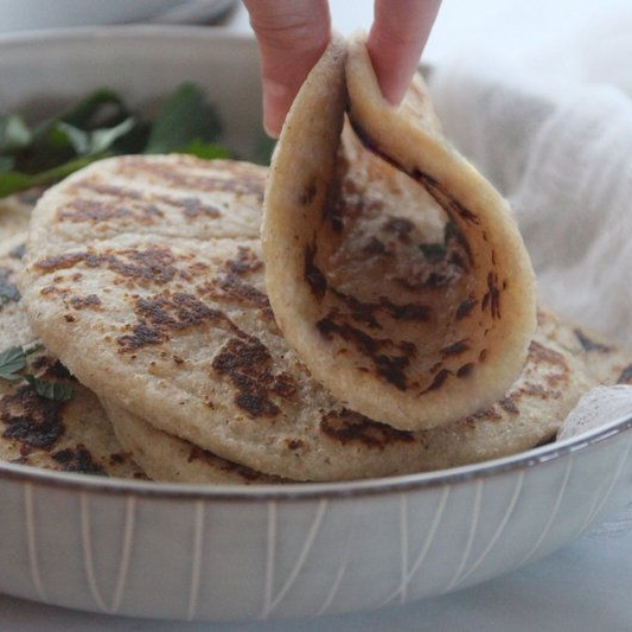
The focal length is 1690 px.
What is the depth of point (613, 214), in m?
0.499
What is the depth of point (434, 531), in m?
0.353
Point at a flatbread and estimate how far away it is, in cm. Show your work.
Position in the image: (238, 356)
Edges: (25, 270), (518, 451)
Apparent size = sqrt((518 - 25)^2 + (451 - 270)^2) = 525 px
Physical size: about 12.3 cm
Depth = focal length * physical size / apparent size = 1690 * 12.3 / 525 = 39.6 cm
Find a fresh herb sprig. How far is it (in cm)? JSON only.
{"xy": [58, 152], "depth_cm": 55.7}
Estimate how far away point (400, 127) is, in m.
0.388
